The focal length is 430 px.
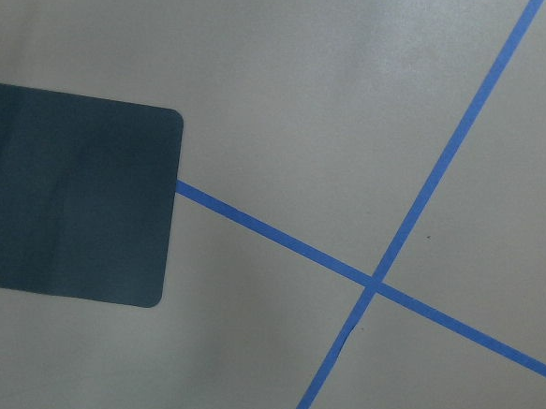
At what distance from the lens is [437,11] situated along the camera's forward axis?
34.0 cm

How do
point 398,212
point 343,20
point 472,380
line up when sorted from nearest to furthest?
point 343,20, point 398,212, point 472,380

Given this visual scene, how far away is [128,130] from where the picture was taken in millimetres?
341

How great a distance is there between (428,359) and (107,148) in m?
0.326

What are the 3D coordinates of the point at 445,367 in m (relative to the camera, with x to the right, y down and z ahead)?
(0.151, 0.143, 0.384)

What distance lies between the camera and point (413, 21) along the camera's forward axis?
34.0 cm

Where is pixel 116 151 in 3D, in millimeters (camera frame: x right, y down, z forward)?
(-125, -43, 342)

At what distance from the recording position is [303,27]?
33.6 centimetres

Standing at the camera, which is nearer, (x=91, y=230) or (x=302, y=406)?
(x=91, y=230)

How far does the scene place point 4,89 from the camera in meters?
0.332

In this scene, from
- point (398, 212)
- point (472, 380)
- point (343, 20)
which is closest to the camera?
point (343, 20)

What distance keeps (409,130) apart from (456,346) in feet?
0.634

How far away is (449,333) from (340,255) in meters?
0.120

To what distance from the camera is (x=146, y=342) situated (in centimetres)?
36.7

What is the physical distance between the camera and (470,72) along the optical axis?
13.69 inches

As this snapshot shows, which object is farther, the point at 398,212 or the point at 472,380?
the point at 472,380

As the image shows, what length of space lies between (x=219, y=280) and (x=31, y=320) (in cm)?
16.1

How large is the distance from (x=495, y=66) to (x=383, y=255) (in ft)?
0.581

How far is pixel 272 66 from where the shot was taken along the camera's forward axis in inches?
13.36

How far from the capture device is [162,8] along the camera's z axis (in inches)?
12.96

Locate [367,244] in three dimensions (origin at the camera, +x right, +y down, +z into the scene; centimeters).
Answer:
(7.9, 3.4, 36.4)

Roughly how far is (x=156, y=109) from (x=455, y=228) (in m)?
0.265

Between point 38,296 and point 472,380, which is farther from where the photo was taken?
point 472,380
